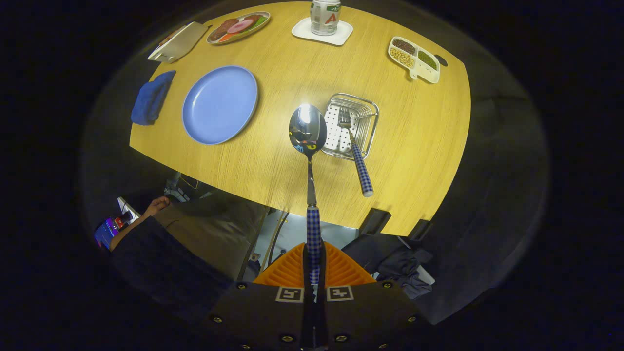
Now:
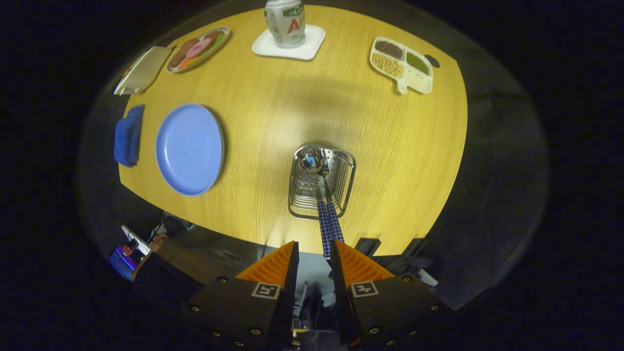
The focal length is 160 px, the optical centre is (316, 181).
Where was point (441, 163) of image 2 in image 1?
[447, 144]
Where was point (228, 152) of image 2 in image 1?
[259, 106]
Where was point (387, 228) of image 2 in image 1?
[397, 201]
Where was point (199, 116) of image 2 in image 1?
[237, 75]
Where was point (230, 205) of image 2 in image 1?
[247, 160]
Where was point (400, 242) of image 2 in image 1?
[408, 220]
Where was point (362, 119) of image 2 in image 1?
[380, 94]
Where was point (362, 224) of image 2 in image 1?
[375, 190]
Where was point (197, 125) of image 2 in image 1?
[233, 84]
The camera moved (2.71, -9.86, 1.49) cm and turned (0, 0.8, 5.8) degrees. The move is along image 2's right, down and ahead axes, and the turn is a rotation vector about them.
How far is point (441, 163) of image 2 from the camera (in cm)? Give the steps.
In image 1: (447, 144)
Lens distortion: too large to triangulate
Estimated depth ≈ 29.6 cm
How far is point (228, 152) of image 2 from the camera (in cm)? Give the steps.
In image 1: (259, 106)
Lens distortion: too large to triangulate
Estimated depth ≈ 27.0 cm
